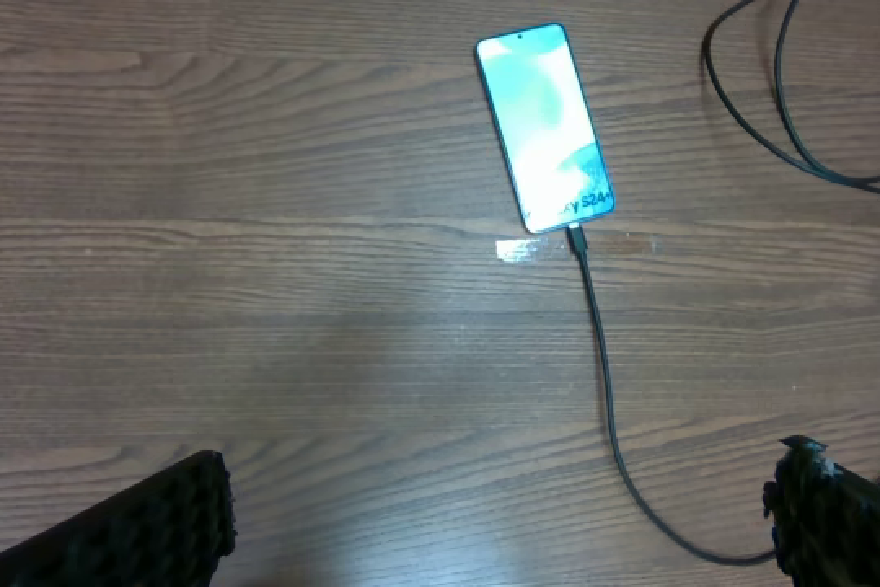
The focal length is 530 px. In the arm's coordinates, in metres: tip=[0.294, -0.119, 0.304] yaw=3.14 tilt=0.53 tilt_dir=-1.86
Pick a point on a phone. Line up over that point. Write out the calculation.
Phone: pixel (530, 79)
Where the gripper would land: (419, 358)
Offset right in the picture ≈ 0.084 m
Offset up in the picture ≈ 0.218 m
Picture right, in the arm's axes = (cos(yaw), sin(yaw)) = (cos(3.14), sin(3.14)) = (-1.000, 0.002)
Picture up, in the arm's axes = (-sin(yaw), cos(yaw)) = (-0.002, -1.000)
Move = offset right · picture right + offset up · picture up = 0.084 · (-1.000, 0.002) + 0.218 · (-0.002, -1.000) = (-0.084, -0.218) m
Target = tip + move = (0.294, -0.119) + (-0.084, -0.218) = (0.210, -0.337) m
Distance to move = √((-0.084)² + (-0.218)²) = 0.234 m
Lined up before the move (within 0.02 m)? 0.234 ≥ 0.02, so no
